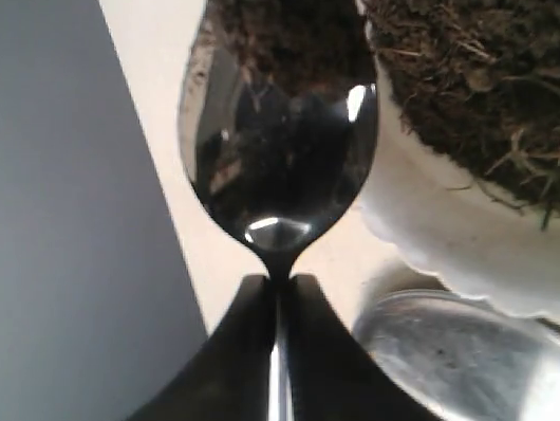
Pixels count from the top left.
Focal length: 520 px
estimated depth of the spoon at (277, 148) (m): 0.102
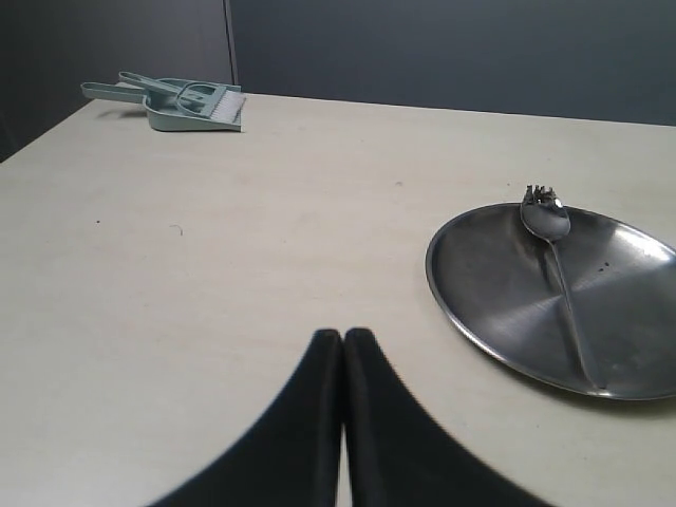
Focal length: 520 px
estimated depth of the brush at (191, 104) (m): 0.628
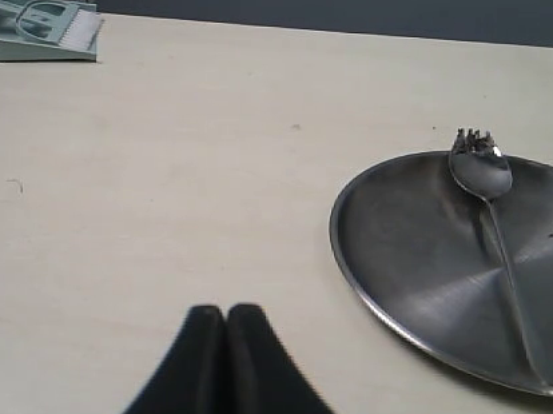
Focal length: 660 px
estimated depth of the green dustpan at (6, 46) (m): 0.566
